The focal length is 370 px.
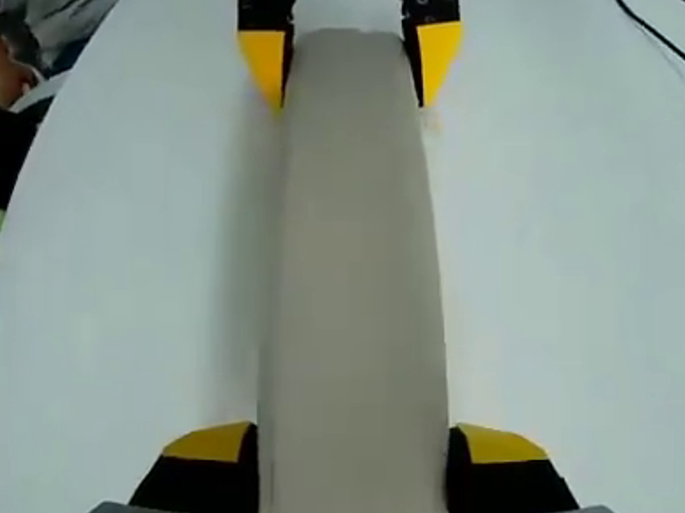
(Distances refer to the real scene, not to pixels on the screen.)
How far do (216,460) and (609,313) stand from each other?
0.572 feet

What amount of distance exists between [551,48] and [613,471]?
0.28 m

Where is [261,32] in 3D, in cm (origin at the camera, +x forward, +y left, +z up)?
(13.5, 3.5, 9.5)

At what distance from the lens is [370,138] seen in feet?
0.41

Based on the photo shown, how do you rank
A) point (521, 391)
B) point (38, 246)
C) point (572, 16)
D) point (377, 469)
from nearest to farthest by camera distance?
1. point (377, 469)
2. point (521, 391)
3. point (38, 246)
4. point (572, 16)

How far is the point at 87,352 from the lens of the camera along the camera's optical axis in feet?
0.47

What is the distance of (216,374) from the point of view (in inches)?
5.52

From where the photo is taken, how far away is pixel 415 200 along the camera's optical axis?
4.57 inches

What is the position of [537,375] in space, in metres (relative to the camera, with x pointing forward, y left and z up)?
(0.136, -0.082, -0.051)

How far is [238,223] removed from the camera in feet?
0.54

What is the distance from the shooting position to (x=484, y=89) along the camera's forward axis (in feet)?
0.65

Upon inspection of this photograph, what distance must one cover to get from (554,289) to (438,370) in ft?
0.30

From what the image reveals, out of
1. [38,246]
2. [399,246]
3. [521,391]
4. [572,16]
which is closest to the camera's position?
[399,246]

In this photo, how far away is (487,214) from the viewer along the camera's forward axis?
0.540 feet

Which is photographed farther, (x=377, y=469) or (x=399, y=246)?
(x=399, y=246)

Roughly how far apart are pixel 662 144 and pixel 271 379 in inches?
11.48

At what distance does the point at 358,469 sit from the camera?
0.08 meters

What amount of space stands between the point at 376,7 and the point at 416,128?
0.555ft

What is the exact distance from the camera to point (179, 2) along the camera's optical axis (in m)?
0.25

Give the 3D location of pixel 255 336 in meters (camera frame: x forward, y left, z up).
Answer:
(0.146, 0.035, -0.032)

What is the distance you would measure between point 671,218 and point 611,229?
62 mm

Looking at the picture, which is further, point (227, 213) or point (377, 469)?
point (227, 213)
